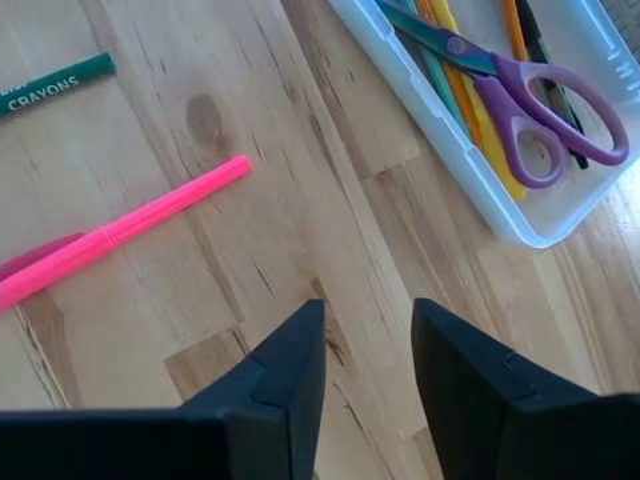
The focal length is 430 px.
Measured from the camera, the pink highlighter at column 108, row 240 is 20 centimeters away.
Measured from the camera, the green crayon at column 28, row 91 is 20 centimeters away.
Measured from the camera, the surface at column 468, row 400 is 7 centimeters away.
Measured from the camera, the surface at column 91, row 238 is 20 centimeters away.
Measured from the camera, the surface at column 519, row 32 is 27 centimeters away.
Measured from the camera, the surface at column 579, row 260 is 28 centimeters away.
